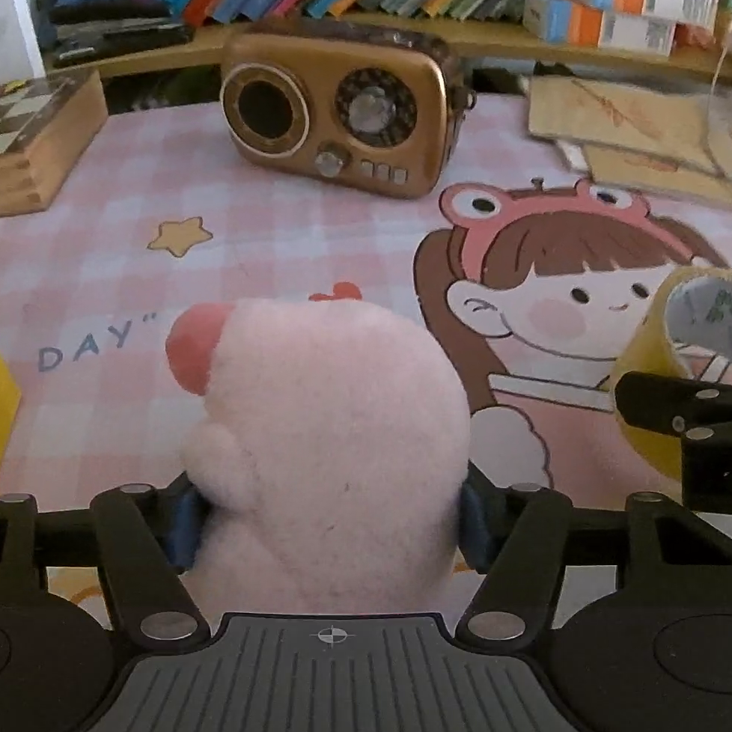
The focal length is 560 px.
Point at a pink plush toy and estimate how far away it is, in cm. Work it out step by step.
Location: (326, 453)
Opposite edges: (183, 466), (468, 446)
Size in the image = sqrt((468 - 183)^2 + (466 - 446)^2) = 286 px
True size: about 6.0 cm
Distance from the camera = focal length * true size / size in the image = 560 * 6.0 / 286 = 11.7 cm
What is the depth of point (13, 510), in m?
0.082
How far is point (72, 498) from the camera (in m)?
0.184
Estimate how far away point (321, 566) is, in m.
0.105
